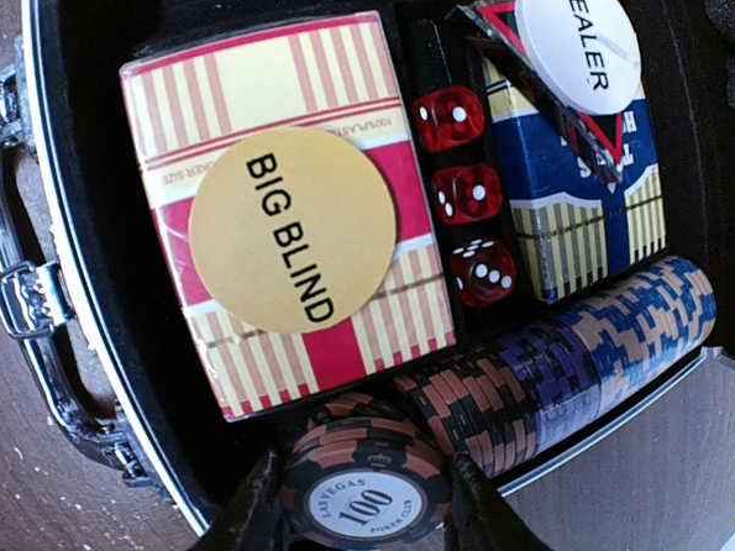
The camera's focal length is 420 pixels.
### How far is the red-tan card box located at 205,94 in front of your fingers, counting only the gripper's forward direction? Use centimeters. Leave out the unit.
3.1

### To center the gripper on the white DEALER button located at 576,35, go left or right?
right

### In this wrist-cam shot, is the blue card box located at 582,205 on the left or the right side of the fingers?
right

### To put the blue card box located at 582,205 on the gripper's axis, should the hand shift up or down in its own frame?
up

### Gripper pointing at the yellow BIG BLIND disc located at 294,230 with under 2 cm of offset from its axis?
nope

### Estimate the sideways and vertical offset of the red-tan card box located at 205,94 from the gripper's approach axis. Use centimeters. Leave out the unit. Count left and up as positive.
(3.7, 8.5)

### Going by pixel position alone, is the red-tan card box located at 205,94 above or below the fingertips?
above

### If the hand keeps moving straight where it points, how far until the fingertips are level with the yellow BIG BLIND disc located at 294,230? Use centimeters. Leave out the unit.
2.3

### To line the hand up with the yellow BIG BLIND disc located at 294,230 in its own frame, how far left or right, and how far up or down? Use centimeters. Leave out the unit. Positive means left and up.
(1.6, 5.4)

